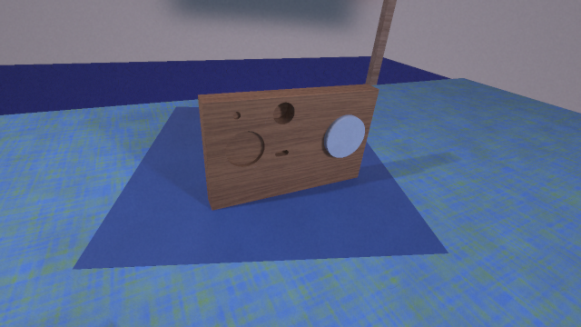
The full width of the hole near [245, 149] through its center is 4 cm.
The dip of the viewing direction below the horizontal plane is 32°.
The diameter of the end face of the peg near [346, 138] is 5 cm.
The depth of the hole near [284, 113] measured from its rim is 2 cm.
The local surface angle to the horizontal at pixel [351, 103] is 90°.
